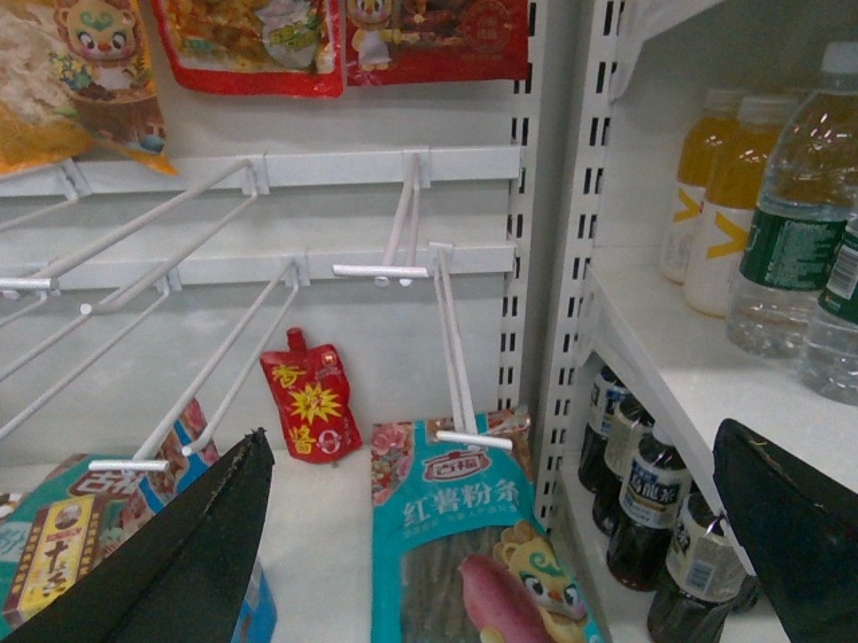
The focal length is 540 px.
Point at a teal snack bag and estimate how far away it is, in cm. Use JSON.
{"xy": [469, 569], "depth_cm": 48.1}
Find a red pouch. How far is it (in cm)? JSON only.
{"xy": [309, 381], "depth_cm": 63.4}
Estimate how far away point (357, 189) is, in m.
0.534
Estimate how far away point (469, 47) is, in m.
0.431
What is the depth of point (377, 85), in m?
0.456
